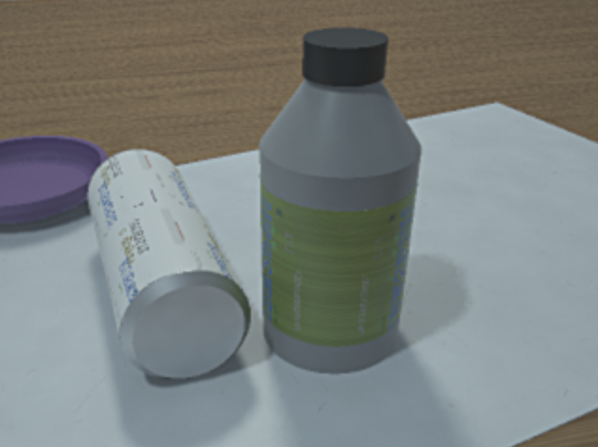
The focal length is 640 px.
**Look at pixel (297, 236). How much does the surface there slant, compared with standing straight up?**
around 0 deg

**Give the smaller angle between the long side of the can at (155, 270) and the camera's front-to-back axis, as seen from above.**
around 22 deg

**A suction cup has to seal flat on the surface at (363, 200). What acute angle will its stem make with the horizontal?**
around 0 deg

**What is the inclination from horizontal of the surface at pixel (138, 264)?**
around 33 deg

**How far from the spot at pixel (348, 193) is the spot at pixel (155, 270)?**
around 7.8 cm

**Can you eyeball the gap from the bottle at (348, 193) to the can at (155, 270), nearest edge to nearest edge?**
around 1.0 cm

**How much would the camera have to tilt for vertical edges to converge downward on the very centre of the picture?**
around 61 deg

